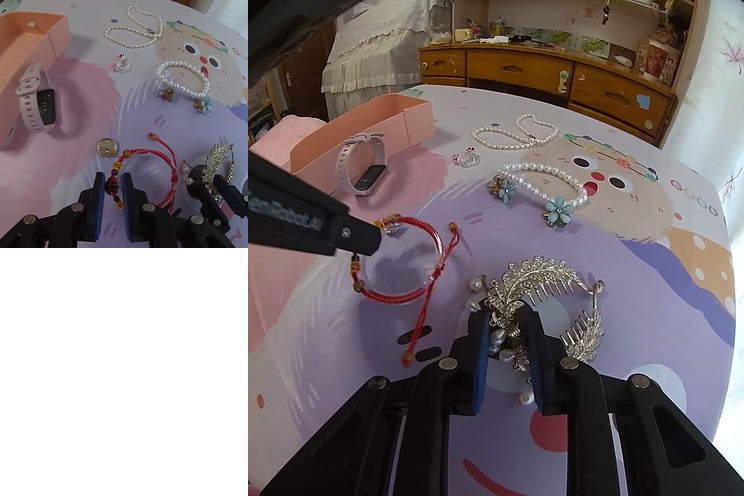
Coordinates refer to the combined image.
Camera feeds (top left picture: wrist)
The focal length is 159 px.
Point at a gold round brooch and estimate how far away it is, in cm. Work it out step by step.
Position in the image: (106, 148)
Edges: (97, 143), (117, 151)
Size in the image = √((117 − 97)² + (151 − 143)²) = 22 px
Physical size ≈ 2.1 cm
Distance from the camera = focal length × physical size / size in the image = 159 × 2.1 / 22 = 15.2 cm
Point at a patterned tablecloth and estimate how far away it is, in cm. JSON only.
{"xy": [15, 185], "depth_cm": 14.3}
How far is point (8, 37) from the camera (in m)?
0.18
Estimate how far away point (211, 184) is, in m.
0.14
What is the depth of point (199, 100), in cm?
17.7
